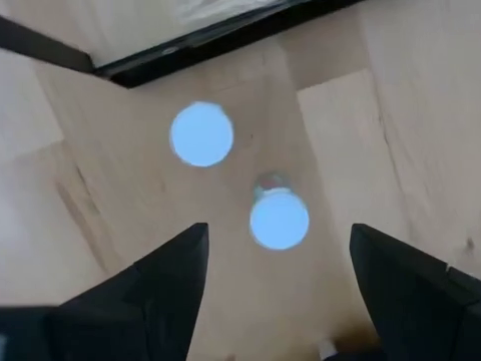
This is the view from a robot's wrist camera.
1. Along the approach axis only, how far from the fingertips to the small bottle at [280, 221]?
0.030 meters
